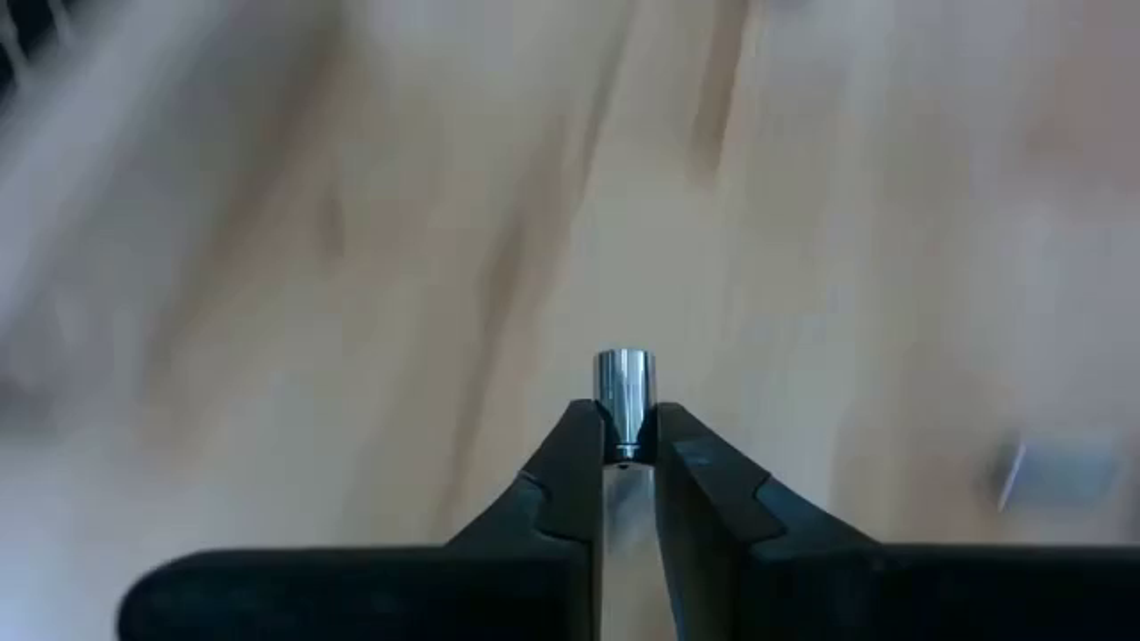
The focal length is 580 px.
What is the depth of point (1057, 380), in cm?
14.9
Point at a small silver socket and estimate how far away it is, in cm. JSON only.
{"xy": [626, 396], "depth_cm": 10.3}
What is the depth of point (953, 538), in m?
0.138
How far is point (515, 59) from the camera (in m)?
0.217
